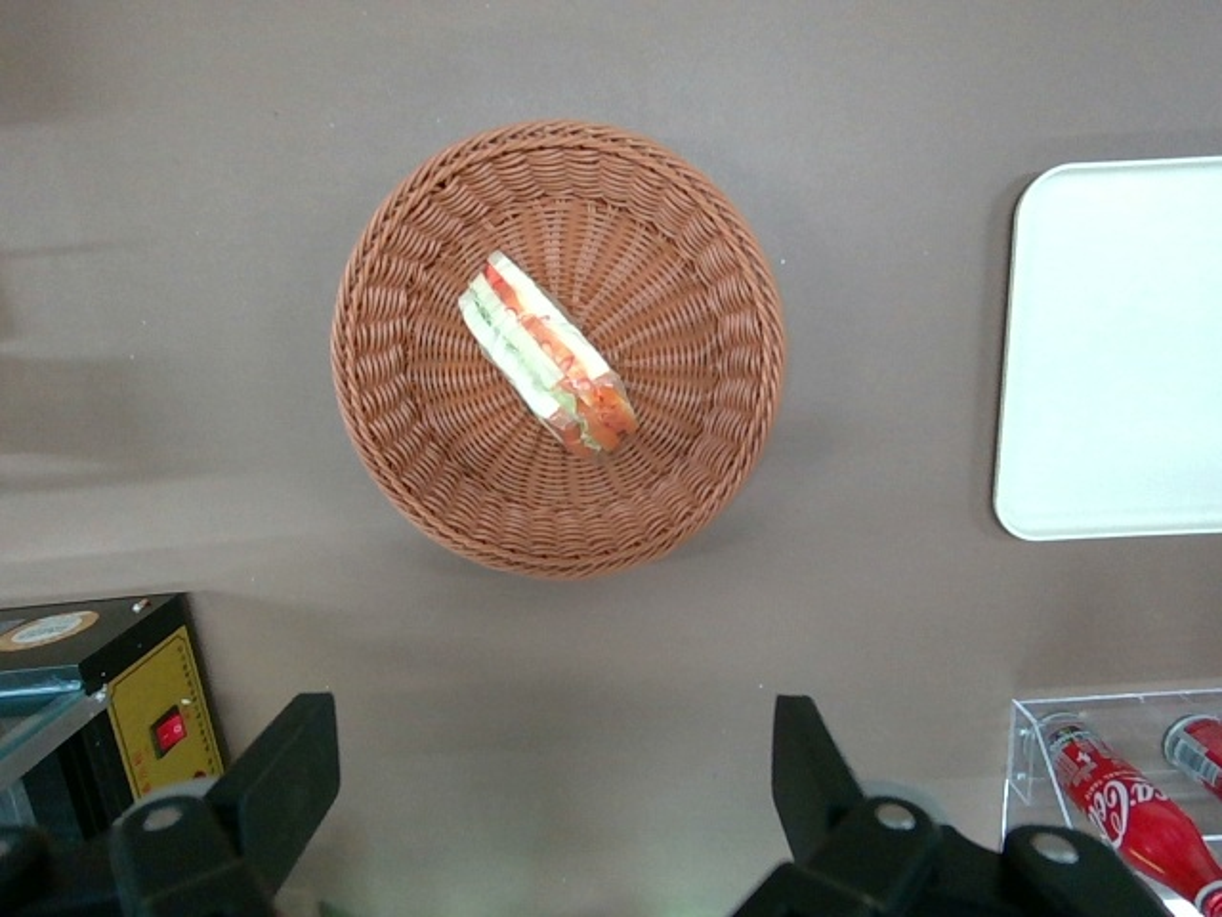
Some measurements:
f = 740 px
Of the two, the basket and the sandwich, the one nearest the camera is the sandwich.
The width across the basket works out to 29.0 centimeters.
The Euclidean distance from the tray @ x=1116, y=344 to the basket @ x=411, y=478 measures 50.5 centimeters.
